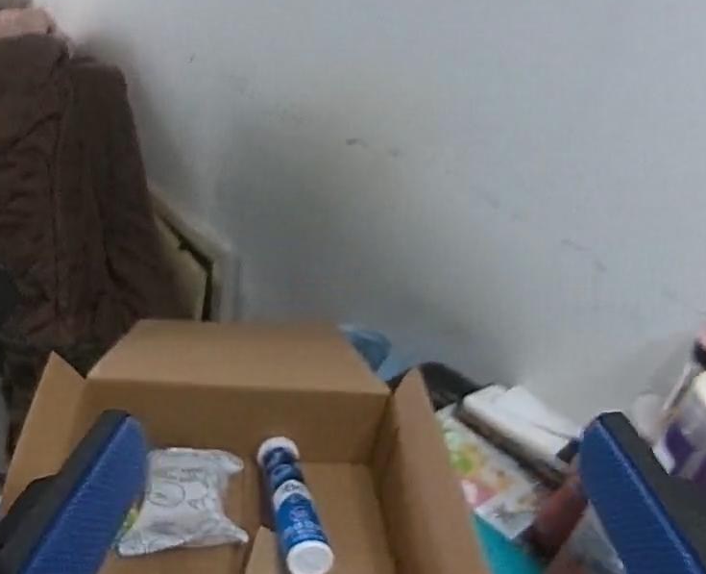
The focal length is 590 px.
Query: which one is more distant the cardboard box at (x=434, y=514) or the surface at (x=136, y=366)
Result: It's the surface at (x=136, y=366).
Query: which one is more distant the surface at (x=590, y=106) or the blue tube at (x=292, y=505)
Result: It's the surface at (x=590, y=106).
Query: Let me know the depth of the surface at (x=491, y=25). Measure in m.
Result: Looks like 0.536 metres.
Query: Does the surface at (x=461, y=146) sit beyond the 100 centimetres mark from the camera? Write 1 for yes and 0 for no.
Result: 0
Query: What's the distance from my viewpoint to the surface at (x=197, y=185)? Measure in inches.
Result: About 40.5 inches from the camera.
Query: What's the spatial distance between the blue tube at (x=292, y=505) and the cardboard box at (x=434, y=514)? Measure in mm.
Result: About 91 millimetres.
